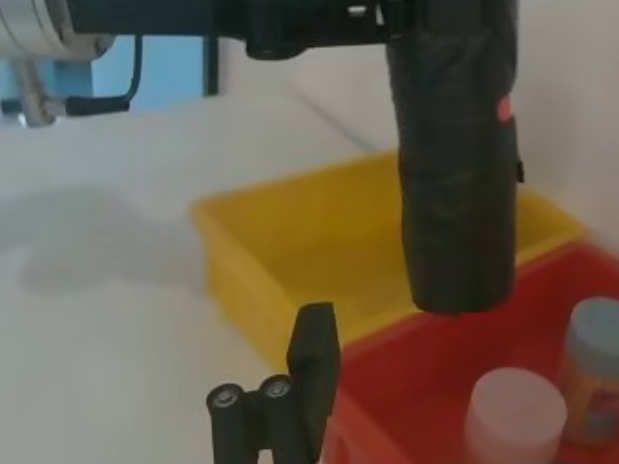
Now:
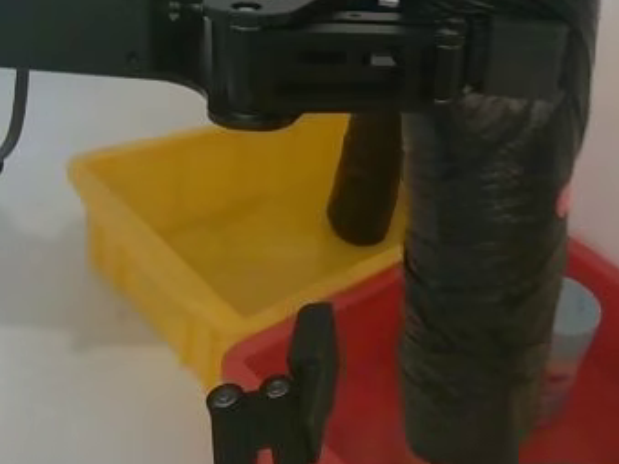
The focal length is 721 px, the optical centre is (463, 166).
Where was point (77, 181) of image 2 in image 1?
[196, 221]
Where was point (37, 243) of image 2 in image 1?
[164, 275]
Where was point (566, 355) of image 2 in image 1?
[615, 374]
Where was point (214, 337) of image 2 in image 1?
hidden
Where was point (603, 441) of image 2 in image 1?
out of view
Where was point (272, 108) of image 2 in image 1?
moved
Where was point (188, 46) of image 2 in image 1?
moved
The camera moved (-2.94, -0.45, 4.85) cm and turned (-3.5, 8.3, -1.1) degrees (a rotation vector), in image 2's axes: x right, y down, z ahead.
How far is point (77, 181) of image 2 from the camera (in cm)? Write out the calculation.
Match in image 1: (196, 221)
Lens distortion: small
Without the rotation = (196, 221) rotated by (3.5, -8.3, 1.1) degrees = (70, 173)
Shift in y = 173 - 181 = -8 px, too small to triangulate
Depth: about 39.8 cm
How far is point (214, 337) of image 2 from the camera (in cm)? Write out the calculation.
Match in image 1: hidden, so can't triangulate
Depth: about 34.3 cm
